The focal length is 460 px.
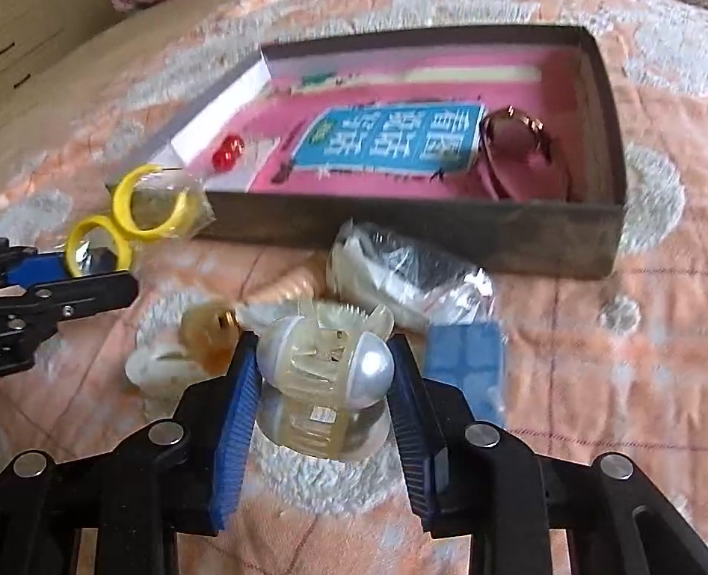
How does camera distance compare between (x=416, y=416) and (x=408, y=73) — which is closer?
(x=416, y=416)

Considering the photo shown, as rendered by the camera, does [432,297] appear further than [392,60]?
No

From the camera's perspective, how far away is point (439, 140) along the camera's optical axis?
27.3cm

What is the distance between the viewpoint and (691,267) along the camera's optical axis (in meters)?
0.165

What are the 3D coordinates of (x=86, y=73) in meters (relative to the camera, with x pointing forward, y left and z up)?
(0.786, 0.574, 0.447)

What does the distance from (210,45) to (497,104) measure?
481 mm

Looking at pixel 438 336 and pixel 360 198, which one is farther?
pixel 360 198

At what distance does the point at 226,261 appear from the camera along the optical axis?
0.810 ft

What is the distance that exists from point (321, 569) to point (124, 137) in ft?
1.440

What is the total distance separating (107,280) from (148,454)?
14.0 cm

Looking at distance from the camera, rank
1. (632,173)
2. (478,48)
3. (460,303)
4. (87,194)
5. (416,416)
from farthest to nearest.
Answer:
(87,194)
(478,48)
(632,173)
(460,303)
(416,416)

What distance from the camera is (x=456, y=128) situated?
0.276 meters

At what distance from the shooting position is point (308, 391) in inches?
4.18

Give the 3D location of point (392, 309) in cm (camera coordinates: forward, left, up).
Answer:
(18.7, -1.6, -0.9)

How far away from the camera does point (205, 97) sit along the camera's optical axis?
0.342m

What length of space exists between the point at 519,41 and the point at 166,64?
0.519 metres

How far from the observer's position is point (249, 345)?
0.358 feet

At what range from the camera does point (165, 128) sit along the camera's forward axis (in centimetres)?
30.8

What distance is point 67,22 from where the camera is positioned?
1841 millimetres

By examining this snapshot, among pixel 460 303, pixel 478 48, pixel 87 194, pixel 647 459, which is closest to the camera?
pixel 647 459

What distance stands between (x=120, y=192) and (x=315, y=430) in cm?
14.7

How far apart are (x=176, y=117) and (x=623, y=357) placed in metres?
0.333

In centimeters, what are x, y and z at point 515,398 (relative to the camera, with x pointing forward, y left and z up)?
(16.5, -6.2, -4.3)
